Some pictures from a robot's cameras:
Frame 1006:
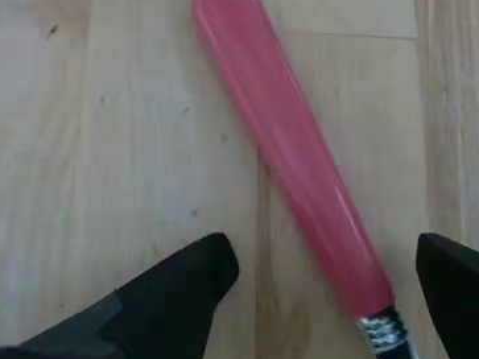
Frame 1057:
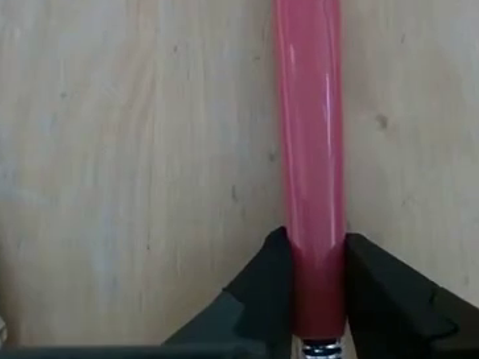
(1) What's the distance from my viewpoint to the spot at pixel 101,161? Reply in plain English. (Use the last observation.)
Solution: Around 11 centimeters.
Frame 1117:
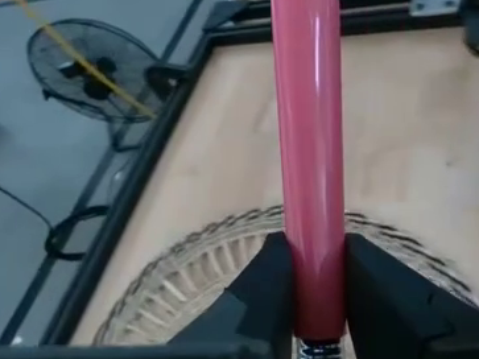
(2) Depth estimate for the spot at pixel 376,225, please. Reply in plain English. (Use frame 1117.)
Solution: The depth is 37 centimeters.
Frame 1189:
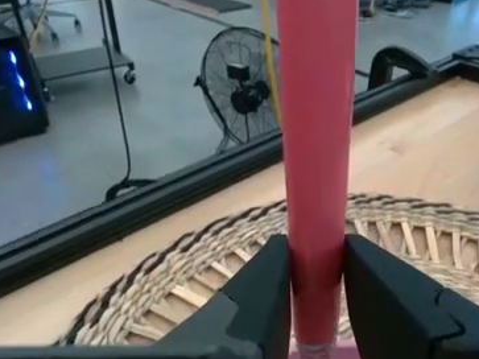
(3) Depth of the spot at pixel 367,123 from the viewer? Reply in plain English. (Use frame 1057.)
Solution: It's about 11 centimeters away.
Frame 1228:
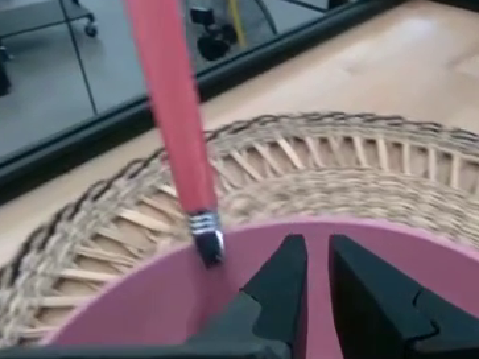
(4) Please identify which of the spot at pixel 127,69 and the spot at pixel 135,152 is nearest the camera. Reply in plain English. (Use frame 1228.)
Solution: It's the spot at pixel 135,152.
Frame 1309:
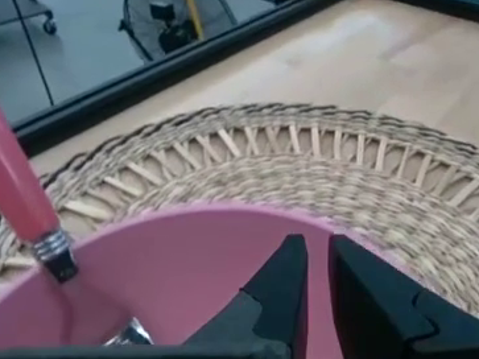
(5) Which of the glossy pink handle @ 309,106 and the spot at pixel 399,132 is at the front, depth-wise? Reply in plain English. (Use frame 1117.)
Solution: The glossy pink handle @ 309,106, I think.
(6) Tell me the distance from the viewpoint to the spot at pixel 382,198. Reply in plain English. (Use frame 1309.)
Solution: Estimated at 26 centimeters.
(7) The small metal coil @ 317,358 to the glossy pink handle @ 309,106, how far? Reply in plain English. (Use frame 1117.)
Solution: Somewhere around 6 centimeters.
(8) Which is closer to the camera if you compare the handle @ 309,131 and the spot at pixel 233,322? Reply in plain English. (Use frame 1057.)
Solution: Should be the spot at pixel 233,322.
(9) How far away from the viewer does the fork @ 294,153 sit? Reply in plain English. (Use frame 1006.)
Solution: Depth: 10 centimeters.
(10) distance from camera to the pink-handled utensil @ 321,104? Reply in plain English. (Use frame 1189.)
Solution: Depth: 8 centimeters.
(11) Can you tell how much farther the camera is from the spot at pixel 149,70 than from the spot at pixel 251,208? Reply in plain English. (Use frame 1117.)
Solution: Roughly 16 centimeters.
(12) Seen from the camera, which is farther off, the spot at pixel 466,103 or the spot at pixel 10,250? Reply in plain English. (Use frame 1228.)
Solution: My answer is the spot at pixel 466,103.
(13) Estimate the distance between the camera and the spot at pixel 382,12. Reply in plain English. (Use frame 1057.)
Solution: The spot at pixel 382,12 sits about 11 centimeters away.
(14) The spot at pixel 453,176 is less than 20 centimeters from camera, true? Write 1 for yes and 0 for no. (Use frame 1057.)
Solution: 1
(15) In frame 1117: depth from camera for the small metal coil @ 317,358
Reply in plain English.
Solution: 9 centimeters from the camera.
